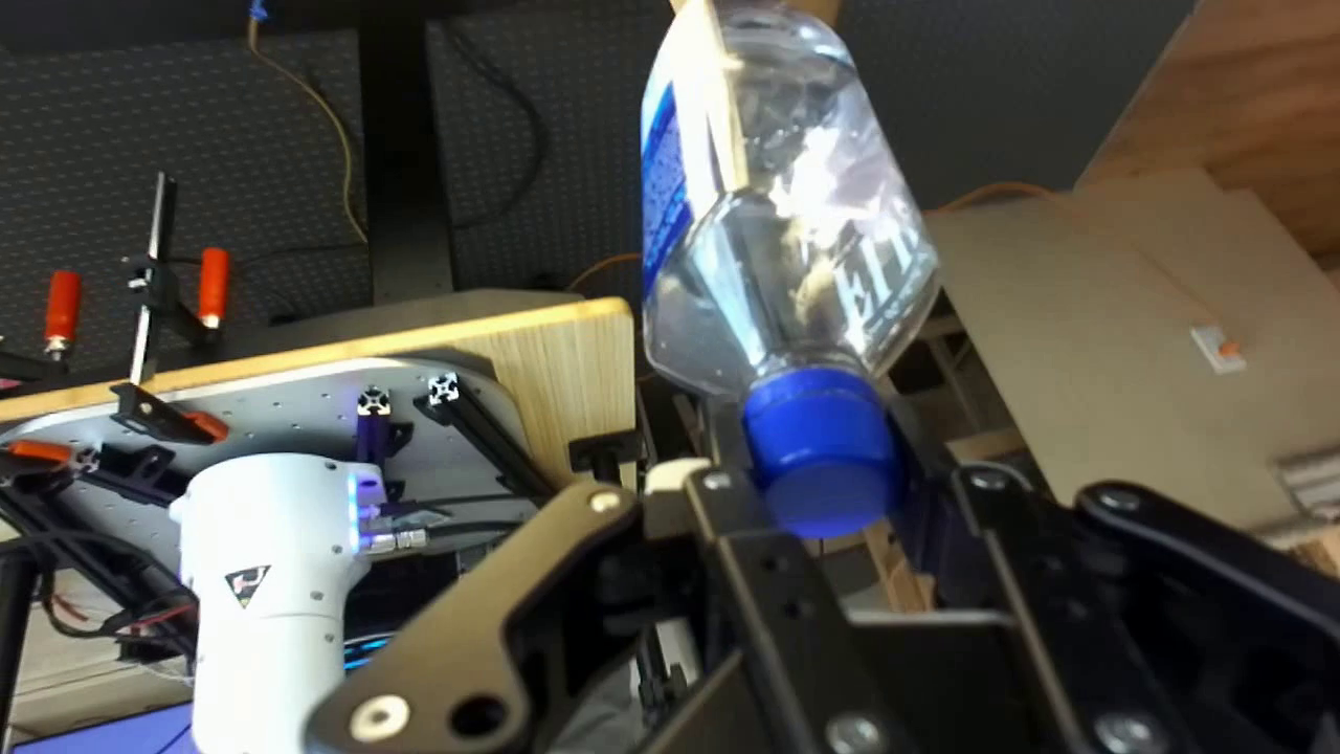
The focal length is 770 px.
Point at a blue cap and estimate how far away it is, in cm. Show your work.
Position in the image: (821, 444)
Edge pixels: (805, 368), (846, 534)
Size in pixels = sqrt((846 - 805)^2 + (534 - 368)^2) = 171 px
True size: about 3.5 cm
Depth = focal length * true size / size in pixels = 770 * 3.5 / 171 = 15.8 cm
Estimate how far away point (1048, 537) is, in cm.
10.5
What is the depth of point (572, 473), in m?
0.93
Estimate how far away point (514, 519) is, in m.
0.94
